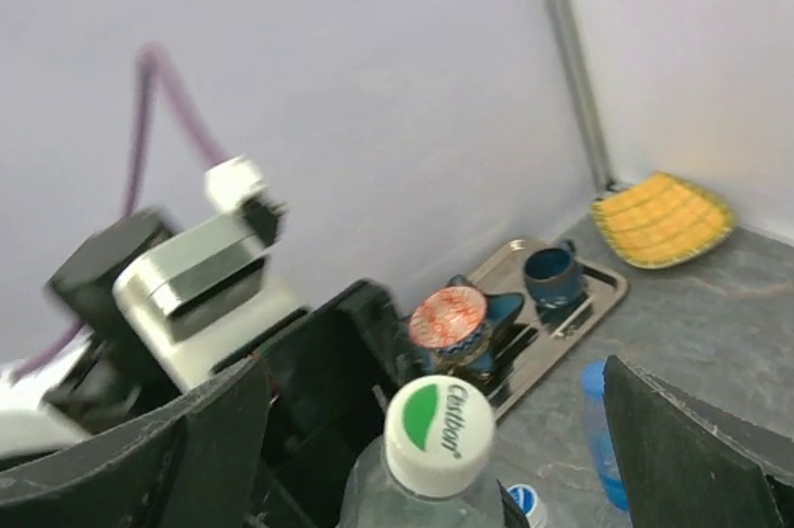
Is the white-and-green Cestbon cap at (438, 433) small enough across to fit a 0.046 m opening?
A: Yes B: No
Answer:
A: Yes
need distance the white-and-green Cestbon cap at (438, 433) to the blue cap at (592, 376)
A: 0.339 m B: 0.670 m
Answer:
A: 0.339 m
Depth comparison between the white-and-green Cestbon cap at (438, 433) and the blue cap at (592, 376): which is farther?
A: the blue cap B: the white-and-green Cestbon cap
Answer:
A: the blue cap
